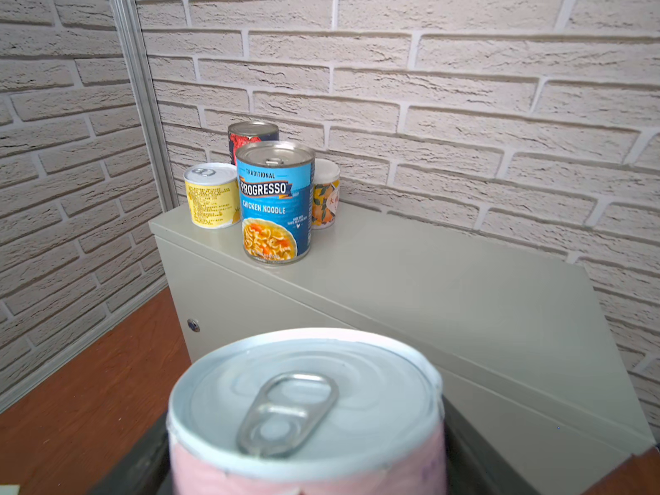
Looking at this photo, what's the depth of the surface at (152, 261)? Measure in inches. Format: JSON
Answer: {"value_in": 32.2}
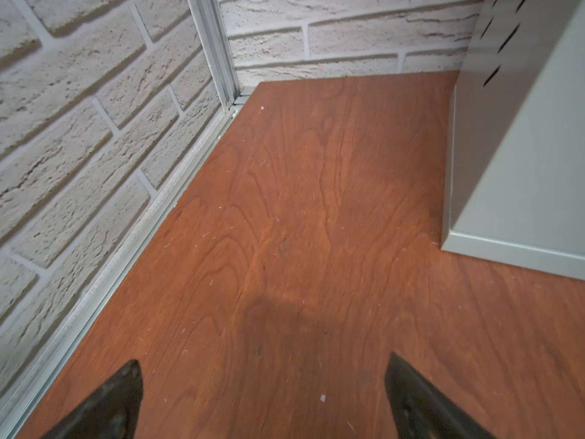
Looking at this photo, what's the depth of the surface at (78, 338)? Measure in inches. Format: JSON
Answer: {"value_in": 9.2}
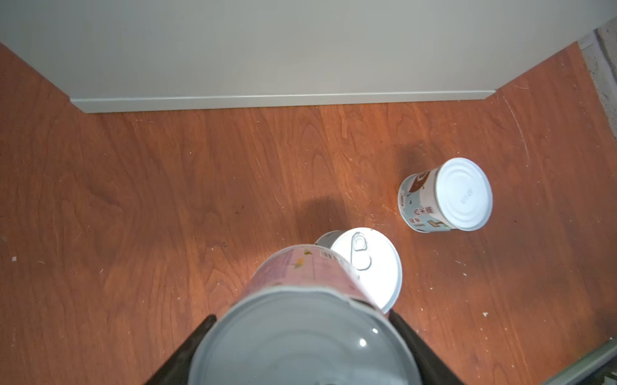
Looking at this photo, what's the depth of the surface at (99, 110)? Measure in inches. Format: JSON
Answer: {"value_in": 8.5}
